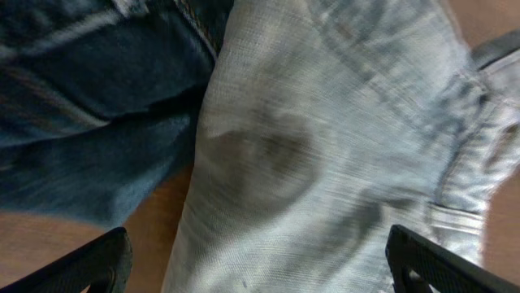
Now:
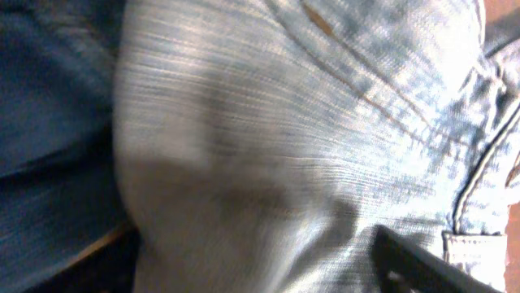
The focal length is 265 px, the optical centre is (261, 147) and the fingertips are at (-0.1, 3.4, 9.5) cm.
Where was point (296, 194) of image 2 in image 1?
[317, 144]
